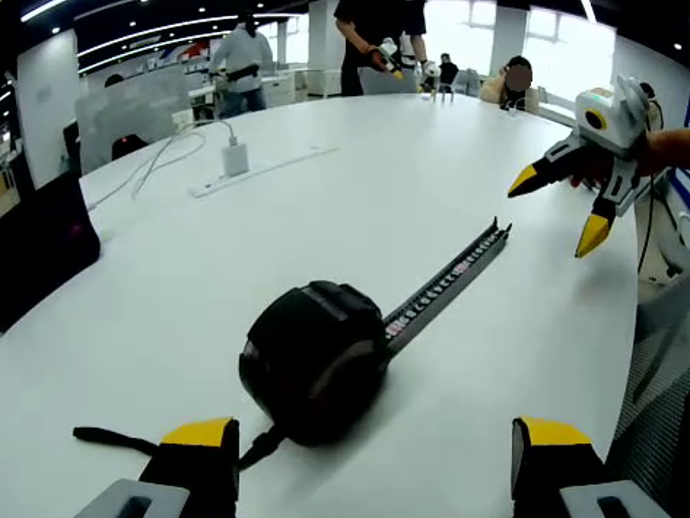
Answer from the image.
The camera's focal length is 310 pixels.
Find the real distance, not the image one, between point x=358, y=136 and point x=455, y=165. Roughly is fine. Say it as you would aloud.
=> eleven inches
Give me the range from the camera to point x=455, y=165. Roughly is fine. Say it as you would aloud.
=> twenty-two inches
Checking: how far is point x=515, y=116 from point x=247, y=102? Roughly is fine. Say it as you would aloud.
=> ninety-seven inches
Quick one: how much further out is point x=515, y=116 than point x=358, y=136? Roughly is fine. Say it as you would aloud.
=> twenty-three inches
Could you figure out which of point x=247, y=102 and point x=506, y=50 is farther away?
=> point x=506, y=50
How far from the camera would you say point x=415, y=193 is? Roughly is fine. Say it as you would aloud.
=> eighteen inches
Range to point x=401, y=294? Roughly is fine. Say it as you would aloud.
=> eleven inches
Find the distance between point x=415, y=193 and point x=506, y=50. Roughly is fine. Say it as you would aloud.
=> two hundred twenty-seven inches
